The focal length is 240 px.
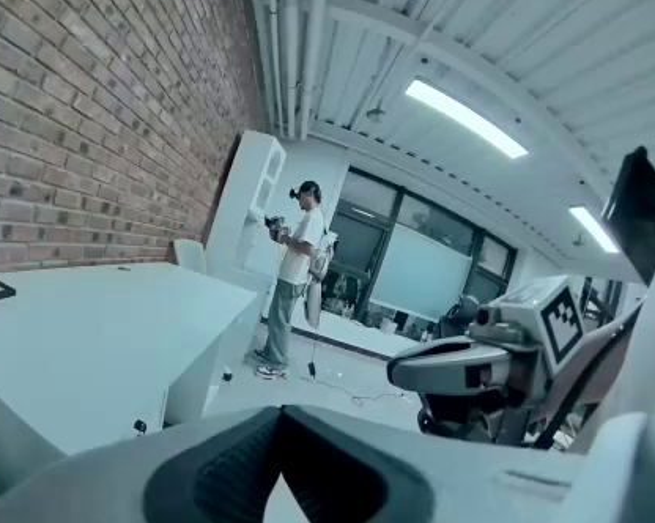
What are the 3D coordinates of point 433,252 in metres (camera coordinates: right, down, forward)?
(1.713, -0.163, 3.818)

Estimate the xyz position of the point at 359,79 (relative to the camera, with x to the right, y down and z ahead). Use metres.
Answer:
(0.383, -1.830, 2.180)

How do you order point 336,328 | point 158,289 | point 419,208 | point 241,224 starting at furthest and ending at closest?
point 419,208, point 336,328, point 241,224, point 158,289

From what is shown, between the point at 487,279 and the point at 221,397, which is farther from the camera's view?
the point at 487,279

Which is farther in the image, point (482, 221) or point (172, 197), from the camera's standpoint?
point (482, 221)

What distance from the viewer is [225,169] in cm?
182.0

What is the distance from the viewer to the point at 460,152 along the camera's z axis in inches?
111.24

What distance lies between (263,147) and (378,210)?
225.3 cm

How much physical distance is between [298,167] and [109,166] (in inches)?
107.48

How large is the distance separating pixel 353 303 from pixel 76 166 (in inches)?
136.08

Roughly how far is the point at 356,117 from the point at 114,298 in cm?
315.7

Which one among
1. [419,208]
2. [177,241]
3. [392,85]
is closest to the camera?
[177,241]

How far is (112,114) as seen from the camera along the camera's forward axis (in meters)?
0.549

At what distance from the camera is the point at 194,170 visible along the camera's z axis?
1.295 metres

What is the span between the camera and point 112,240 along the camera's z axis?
2.414 ft

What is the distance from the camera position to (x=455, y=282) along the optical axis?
3.894 m

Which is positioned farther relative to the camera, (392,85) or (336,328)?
(336,328)

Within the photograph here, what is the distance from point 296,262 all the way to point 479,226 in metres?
3.728

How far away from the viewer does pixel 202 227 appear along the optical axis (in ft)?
5.587

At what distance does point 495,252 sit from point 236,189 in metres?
4.431

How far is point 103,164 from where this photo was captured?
58.4 centimetres

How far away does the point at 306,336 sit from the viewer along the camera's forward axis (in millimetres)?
3192

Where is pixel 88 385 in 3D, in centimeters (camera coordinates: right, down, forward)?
(-32.0, 16.2, 19.5)
